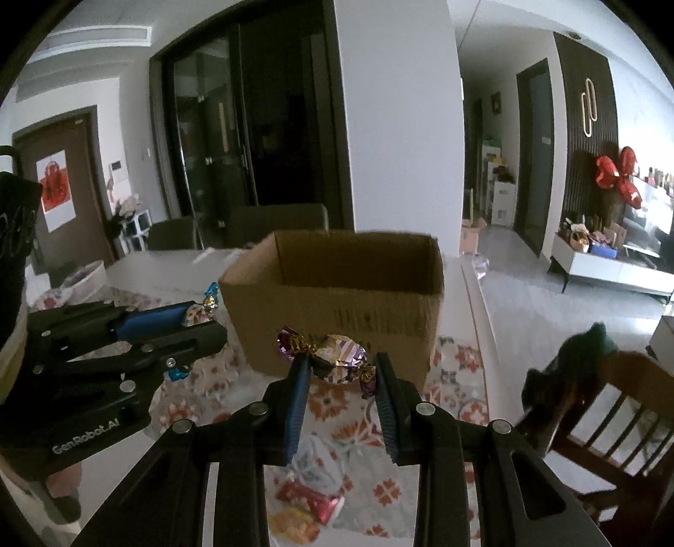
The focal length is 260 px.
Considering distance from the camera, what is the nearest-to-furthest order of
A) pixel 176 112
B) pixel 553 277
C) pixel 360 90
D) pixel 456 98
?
1. pixel 456 98
2. pixel 360 90
3. pixel 176 112
4. pixel 553 277

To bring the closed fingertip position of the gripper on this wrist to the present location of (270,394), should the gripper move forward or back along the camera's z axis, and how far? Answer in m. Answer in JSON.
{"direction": "back", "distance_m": 0.044}

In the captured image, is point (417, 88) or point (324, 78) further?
point (324, 78)

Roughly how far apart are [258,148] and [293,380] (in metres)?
1.75

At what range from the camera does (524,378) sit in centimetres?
103.8

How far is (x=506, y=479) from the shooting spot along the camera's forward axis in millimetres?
42

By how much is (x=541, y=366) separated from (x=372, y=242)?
1.37 meters

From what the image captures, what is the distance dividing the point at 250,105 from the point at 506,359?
7.094ft

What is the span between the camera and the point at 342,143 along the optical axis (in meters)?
1.19

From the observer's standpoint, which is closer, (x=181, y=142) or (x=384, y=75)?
(x=384, y=75)

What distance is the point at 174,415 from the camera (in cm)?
27.1

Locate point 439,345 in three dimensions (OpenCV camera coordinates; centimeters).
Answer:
(14.4, 8.2, 35.8)

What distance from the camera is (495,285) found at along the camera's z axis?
5.743 ft

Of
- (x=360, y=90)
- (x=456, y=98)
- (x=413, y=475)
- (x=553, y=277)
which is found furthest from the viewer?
(x=553, y=277)

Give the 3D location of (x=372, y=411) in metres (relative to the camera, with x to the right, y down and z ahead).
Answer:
(0.036, 0.142, 0.277)

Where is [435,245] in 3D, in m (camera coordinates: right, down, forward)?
(0.112, -0.053, 0.293)

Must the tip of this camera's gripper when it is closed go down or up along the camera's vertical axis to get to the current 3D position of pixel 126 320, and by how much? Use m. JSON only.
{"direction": "up", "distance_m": 0.019}

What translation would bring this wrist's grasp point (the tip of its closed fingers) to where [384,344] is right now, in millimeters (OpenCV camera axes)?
(40, 15, 111)

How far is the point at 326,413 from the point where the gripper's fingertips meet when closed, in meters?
0.19

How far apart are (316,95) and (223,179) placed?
87.5 cm

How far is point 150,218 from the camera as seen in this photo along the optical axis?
179.9 cm

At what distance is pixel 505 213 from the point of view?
110.26 inches

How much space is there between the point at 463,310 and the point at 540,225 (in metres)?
2.66

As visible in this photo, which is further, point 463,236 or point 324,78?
point 463,236

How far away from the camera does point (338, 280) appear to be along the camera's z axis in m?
0.39

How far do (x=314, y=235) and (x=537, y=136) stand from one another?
3.14 m

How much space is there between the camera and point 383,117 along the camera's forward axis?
1.07 metres
